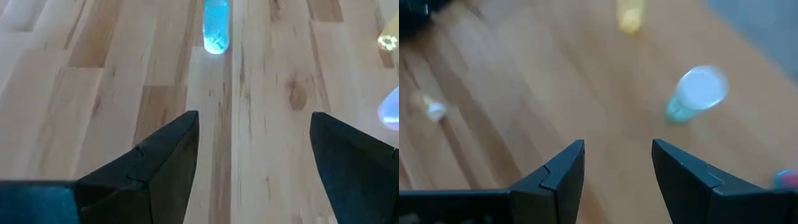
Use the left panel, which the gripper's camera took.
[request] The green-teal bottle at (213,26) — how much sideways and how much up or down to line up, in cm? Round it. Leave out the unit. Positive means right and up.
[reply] (-3, 1)
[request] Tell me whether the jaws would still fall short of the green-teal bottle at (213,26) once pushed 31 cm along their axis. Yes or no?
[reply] No.
